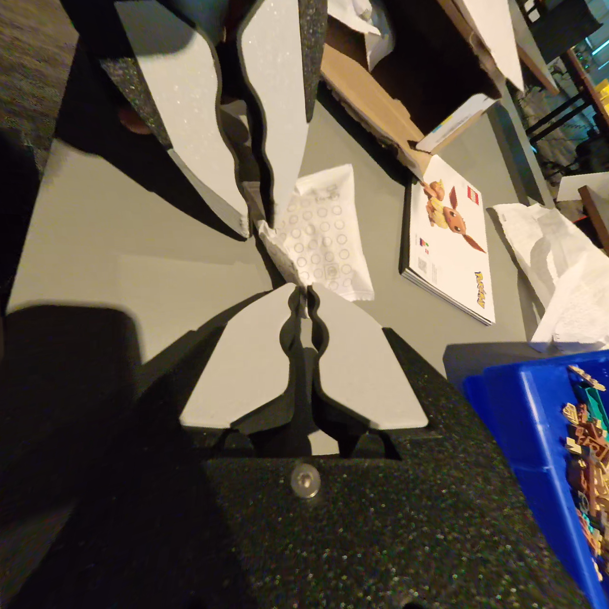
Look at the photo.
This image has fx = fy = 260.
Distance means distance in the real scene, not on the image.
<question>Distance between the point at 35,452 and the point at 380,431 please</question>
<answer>4.8 in</answer>
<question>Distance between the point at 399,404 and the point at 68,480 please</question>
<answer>4.8 in</answer>
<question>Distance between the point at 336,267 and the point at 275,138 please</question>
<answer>2.9 in</answer>
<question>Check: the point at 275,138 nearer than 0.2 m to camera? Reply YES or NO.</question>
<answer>YES</answer>
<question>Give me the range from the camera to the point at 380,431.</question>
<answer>2.5 in</answer>
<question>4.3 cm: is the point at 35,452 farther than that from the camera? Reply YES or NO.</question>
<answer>YES</answer>
